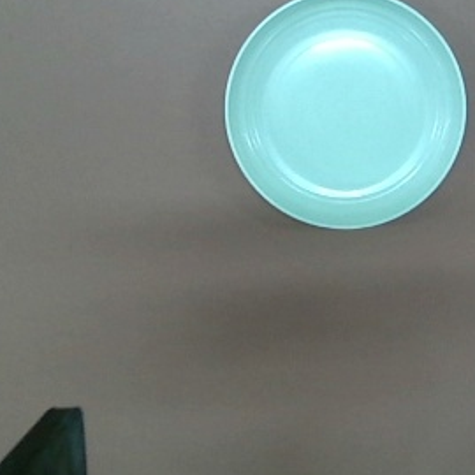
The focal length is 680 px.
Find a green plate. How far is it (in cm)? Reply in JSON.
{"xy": [347, 94], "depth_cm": 57.9}
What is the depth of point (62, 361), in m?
0.618
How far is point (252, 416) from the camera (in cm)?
62.9
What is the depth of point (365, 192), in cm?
58.6
